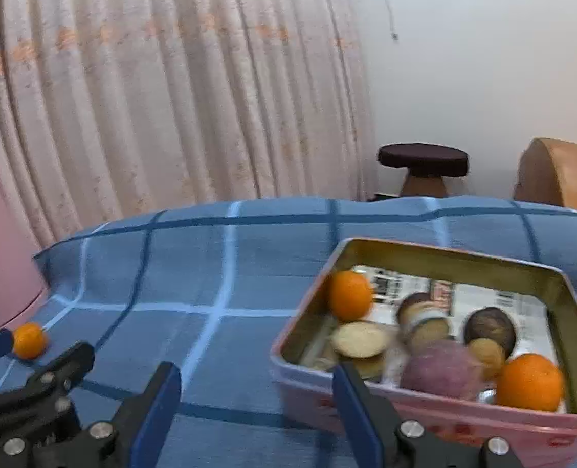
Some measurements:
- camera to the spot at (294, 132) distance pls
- 1717 mm.
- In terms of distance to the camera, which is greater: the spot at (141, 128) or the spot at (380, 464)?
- The spot at (141, 128).
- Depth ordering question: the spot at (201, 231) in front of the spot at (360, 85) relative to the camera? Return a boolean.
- True
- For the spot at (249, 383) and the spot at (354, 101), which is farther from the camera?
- The spot at (354, 101).
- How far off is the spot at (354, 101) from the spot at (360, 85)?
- 183 mm.
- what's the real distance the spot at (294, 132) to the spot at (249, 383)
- 1671 mm.
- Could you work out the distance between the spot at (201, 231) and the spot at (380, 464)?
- 303 mm.
